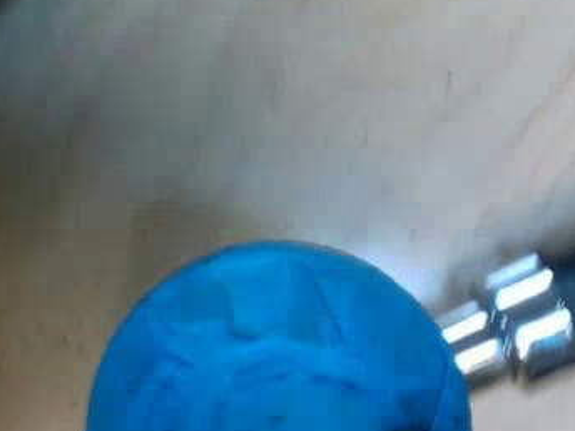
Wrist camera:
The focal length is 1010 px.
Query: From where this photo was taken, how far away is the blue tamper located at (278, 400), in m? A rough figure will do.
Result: Its depth is about 0.11 m.
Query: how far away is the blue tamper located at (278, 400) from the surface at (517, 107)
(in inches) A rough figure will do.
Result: That's roughly 5 in.
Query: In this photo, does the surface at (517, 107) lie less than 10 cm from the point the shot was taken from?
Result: no
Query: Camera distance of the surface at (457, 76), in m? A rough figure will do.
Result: The depth is 0.21 m.
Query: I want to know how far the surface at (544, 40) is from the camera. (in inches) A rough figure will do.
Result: 9 in, roughly.
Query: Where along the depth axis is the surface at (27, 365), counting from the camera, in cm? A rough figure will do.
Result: I'd say 20 cm.
